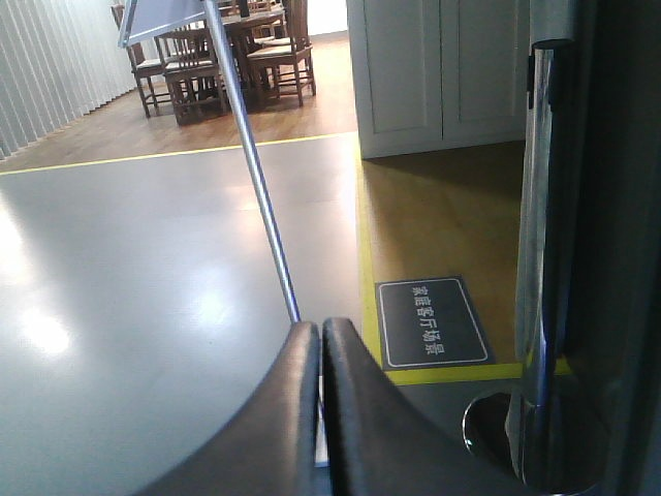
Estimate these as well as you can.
How far from the camera would you say the pole @ (259, 186) is?
a) 0.59 meters b) 0.95 meters c) 0.37 meters d) 0.23 meters
b) 0.95 meters

Compute the norm of the vector from the chrome bar @ (539, 259) to the floor sign @ (431, 321).
a) 1.05 meters b) 0.68 meters
b) 0.68 meters

What's the range from the camera to pixel (316, 304)?
a) 0.82 meters b) 3.73 meters c) 1.75 meters d) 0.38 meters
c) 1.75 meters

